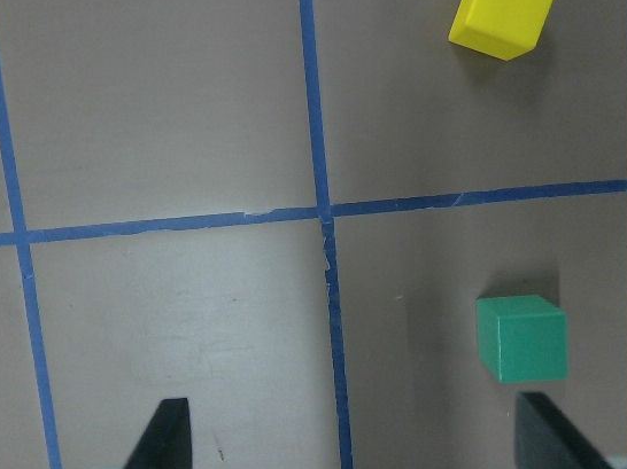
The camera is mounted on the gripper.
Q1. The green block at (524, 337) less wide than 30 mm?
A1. No

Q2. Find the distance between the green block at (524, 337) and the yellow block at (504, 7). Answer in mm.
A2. 223 mm

